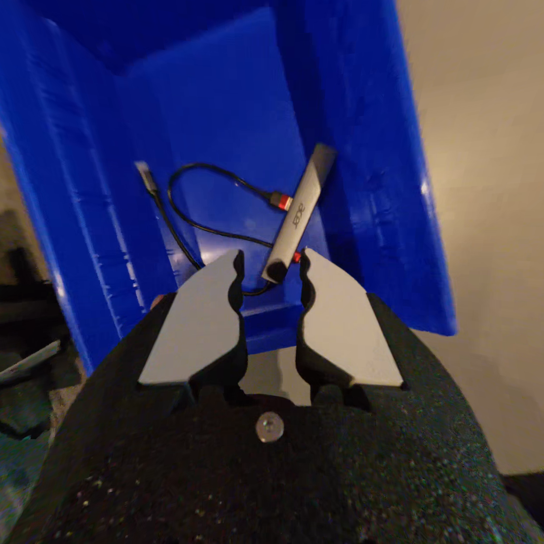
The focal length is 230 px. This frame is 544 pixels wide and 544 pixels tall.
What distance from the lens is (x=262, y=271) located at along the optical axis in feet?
0.74

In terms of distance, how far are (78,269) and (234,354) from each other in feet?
0.47

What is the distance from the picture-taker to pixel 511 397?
0.698 ft

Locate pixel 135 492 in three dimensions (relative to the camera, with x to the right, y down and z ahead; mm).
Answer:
(-24, 39, 41)

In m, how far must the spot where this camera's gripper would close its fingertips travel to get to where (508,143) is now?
0.22

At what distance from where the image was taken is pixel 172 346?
0.07 metres

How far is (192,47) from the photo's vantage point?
208 millimetres

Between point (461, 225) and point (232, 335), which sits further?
point (461, 225)

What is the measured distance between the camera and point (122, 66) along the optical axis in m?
0.21

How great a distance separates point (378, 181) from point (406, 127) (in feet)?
0.12

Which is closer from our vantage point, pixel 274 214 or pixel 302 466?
pixel 302 466

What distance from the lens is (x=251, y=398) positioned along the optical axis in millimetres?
242

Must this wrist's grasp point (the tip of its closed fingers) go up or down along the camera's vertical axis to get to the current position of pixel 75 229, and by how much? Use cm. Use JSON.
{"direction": "up", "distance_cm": 1.9}

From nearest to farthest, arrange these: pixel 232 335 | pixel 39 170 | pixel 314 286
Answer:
1. pixel 232 335
2. pixel 314 286
3. pixel 39 170

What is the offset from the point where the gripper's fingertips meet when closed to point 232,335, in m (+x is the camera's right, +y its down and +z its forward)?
(-0.013, 0.031, -0.069)

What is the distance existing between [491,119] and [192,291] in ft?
0.87

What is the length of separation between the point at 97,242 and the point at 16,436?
186.1cm

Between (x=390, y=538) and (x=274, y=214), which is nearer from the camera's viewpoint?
(x=390, y=538)

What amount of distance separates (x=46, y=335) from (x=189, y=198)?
47.60 inches

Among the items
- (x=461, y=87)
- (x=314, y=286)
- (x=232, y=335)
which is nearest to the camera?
(x=232, y=335)

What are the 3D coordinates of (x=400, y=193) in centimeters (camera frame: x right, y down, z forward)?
(7.0, -4.3, 12.5)

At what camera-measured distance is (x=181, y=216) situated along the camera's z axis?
0.729 ft

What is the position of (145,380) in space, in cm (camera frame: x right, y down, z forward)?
(-3.5, 3.0, 6.2)

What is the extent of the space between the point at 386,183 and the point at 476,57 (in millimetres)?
160

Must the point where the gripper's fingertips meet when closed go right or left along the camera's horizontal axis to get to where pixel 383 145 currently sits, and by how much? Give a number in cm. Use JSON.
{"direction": "right", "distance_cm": 6.3}

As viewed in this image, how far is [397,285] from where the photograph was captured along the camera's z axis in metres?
0.15

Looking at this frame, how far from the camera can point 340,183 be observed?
0.20m
